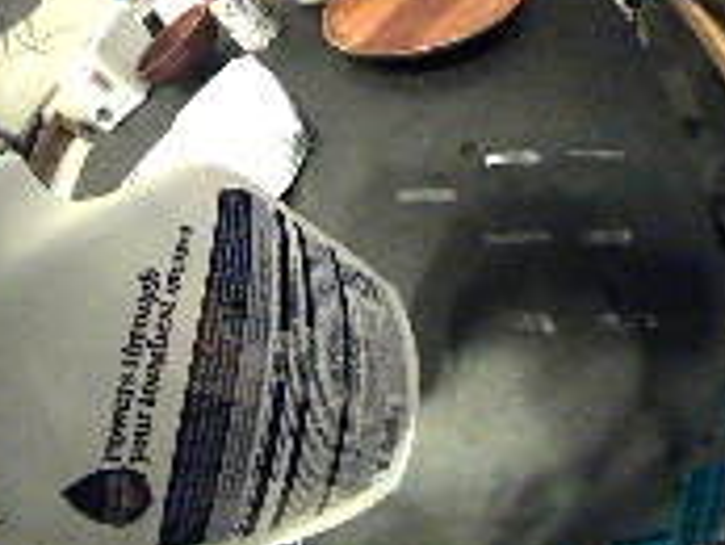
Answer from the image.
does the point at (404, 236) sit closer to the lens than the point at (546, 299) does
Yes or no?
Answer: no
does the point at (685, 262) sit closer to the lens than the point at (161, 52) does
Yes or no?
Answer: yes
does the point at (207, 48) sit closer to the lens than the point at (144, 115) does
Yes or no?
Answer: yes
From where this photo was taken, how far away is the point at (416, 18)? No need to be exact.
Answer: 11 inches
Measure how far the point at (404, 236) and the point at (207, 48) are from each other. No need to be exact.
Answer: 20 inches
